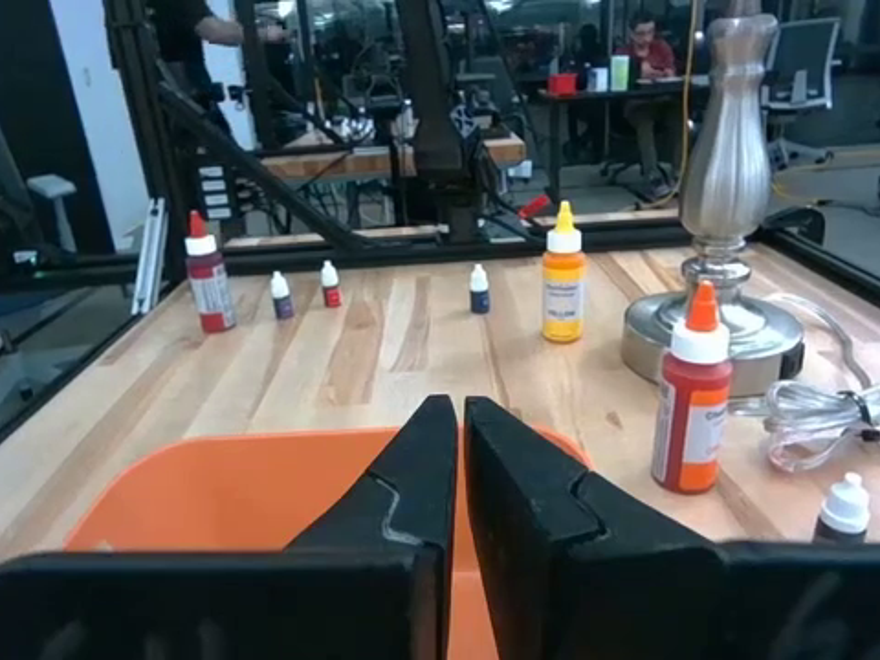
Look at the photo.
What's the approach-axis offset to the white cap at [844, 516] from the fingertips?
approx. 12.6 centimeters

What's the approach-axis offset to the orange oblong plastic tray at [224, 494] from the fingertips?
approx. 14.0 centimeters

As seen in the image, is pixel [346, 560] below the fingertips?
yes

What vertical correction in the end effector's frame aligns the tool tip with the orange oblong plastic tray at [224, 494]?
down 11.7 centimeters

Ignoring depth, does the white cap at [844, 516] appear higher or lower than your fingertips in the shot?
lower

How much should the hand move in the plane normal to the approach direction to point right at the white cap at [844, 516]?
right 18.6 centimeters, down 11.9 centimeters

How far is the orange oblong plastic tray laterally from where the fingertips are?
left 9.9 centimeters

